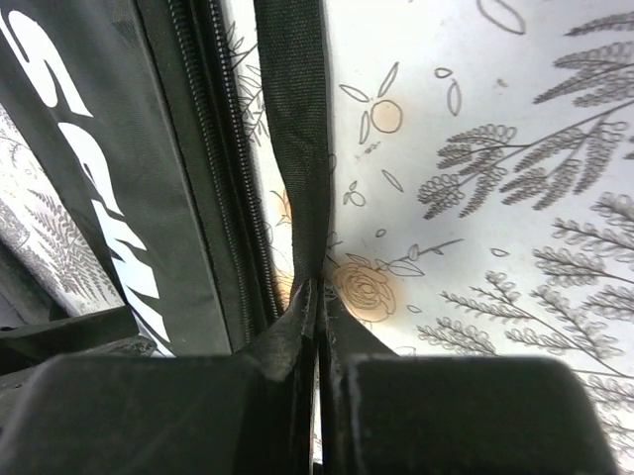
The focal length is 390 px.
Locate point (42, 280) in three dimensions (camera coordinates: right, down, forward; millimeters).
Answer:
(-271, 38, 372)

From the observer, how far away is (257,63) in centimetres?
12.1

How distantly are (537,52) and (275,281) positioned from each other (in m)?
0.124

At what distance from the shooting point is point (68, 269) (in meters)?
0.314

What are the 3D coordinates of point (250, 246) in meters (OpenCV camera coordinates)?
(-0.030, 0.002, 0.162)

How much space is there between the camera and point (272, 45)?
11.3 cm

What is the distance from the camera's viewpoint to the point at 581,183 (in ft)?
0.289

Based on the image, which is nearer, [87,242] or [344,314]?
[344,314]

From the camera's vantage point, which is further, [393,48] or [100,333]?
[100,333]

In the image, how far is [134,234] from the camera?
7.07 inches

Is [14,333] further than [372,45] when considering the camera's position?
Yes

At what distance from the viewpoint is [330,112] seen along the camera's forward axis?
0.377ft

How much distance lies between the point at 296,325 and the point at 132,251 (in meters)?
0.127

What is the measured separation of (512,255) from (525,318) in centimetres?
2.1

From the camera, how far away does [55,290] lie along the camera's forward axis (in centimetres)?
36.4

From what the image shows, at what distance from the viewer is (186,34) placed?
0.391ft

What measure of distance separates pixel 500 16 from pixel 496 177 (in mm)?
36

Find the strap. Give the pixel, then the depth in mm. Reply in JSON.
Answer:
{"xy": [292, 148], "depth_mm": 127}
